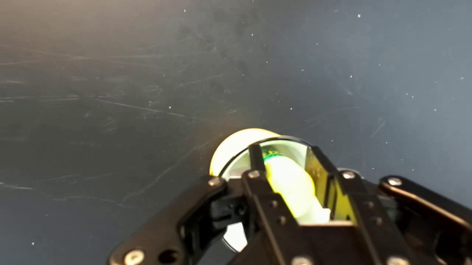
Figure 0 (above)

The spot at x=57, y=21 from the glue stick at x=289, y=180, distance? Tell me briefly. Close to 23.3 cm.
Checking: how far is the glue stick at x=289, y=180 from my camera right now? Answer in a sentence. It's about 14.5 cm away.
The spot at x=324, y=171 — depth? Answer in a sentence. I'd say 13.7 cm.
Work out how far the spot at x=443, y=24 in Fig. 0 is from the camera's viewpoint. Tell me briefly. Maybe 28.8 cm.
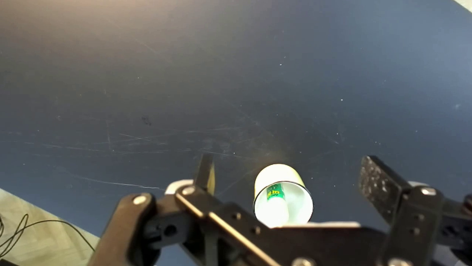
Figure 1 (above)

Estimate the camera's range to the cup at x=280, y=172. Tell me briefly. 45.8 cm or so.
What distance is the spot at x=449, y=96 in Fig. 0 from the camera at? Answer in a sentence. I'd estimate 30.2 cm.
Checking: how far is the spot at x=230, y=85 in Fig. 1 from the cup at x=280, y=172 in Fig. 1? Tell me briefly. About 17.0 cm, straight-line.
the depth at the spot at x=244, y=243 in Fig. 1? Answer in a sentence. It's about 7.9 cm away.
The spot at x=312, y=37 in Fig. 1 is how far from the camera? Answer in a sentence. It's roughly 43.9 cm from the lens.
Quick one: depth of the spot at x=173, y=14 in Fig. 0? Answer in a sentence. That's 24.3 cm.
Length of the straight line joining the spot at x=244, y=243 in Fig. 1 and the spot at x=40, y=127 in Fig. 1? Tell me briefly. Roughly 55.6 cm in a straight line.
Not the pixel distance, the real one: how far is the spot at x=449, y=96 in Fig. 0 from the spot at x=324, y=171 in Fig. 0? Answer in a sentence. My estimate is 26.1 cm.
